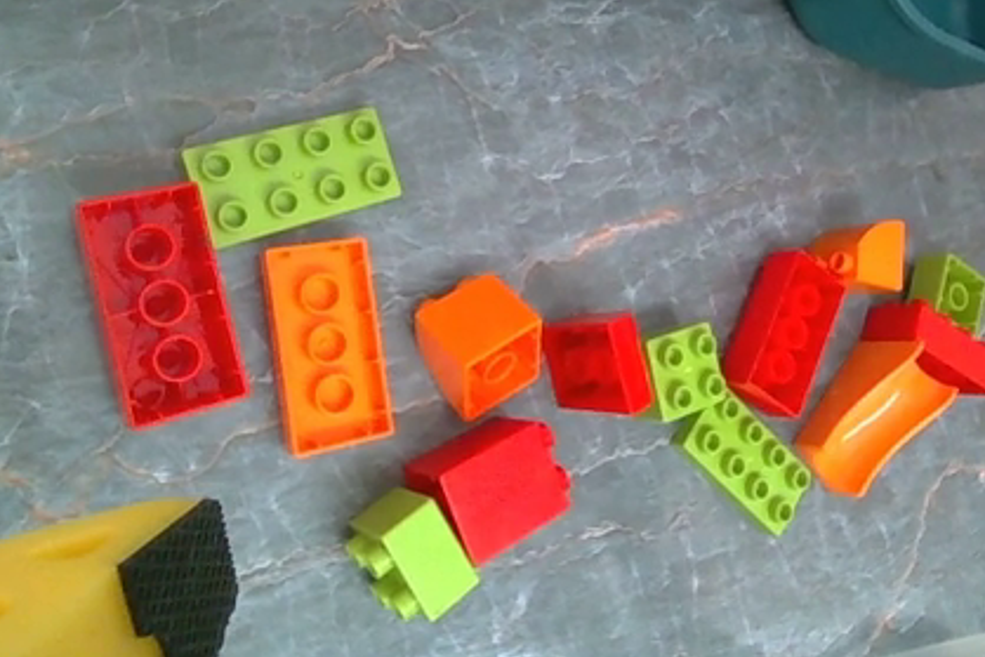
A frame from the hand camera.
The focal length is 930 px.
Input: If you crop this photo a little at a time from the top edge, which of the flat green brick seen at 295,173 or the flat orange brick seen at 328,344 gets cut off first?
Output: the flat green brick
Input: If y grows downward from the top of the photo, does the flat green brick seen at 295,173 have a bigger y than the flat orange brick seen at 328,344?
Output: no
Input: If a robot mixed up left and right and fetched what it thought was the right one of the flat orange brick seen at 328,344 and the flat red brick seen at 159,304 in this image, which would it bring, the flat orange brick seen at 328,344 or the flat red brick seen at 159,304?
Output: the flat red brick
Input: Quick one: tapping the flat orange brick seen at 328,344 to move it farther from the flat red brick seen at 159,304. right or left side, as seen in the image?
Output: left
